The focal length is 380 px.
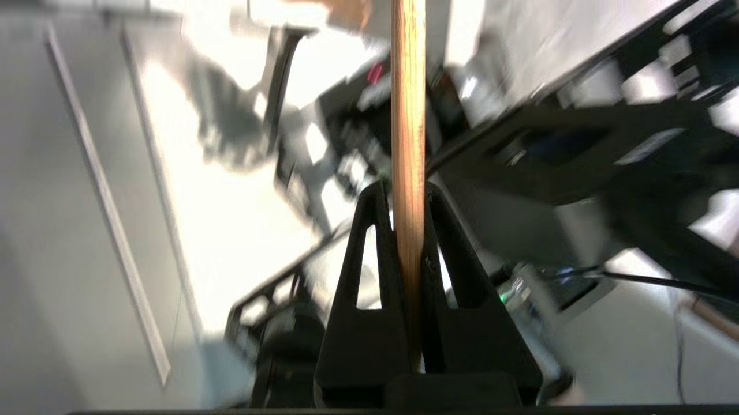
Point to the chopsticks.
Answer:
(407,116)

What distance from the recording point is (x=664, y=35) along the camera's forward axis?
0.457 meters
